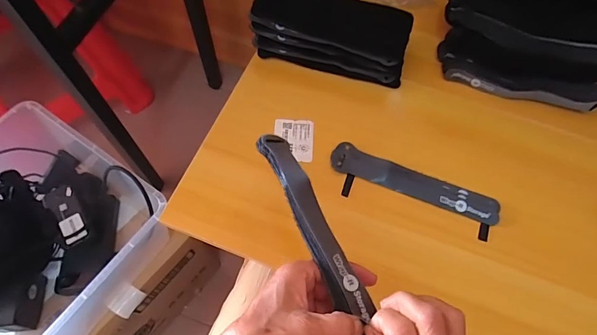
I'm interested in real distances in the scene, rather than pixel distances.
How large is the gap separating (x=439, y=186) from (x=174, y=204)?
307mm

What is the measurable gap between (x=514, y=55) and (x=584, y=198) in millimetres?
198

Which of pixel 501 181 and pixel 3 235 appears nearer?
pixel 501 181

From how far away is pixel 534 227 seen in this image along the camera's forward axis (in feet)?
1.43

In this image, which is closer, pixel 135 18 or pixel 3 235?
pixel 3 235

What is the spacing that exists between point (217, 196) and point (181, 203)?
0.04 meters

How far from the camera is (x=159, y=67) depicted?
108.9cm

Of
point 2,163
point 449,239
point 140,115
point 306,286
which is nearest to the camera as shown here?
point 306,286

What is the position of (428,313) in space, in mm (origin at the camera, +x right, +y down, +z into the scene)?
(83, 93, 241)

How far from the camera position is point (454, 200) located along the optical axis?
43.9 cm

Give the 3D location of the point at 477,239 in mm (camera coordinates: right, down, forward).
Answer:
(200, 81, 425)

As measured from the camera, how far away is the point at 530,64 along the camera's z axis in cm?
48.5

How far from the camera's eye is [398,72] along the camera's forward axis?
20.11 inches

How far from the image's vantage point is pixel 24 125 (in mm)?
588

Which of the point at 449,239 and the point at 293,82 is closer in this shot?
the point at 449,239

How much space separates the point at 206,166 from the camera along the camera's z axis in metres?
0.45

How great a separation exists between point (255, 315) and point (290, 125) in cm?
27.0

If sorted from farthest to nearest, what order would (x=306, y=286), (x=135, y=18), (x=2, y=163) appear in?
(x=135, y=18), (x=2, y=163), (x=306, y=286)

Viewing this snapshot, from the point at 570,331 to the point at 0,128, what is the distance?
0.78 metres

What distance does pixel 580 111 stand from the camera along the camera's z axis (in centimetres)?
49.8

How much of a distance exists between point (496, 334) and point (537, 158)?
226 mm

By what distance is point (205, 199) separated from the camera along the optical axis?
43.9 cm

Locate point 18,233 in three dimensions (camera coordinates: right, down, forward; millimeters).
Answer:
(-398, 94, 539)
